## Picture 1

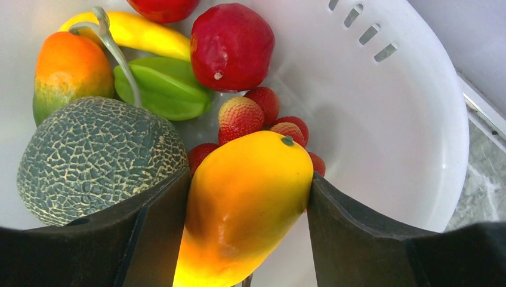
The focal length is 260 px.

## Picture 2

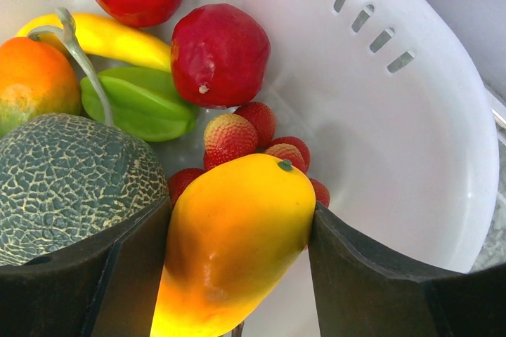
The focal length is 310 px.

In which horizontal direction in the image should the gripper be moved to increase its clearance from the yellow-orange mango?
right
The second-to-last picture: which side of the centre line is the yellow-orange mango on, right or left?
left
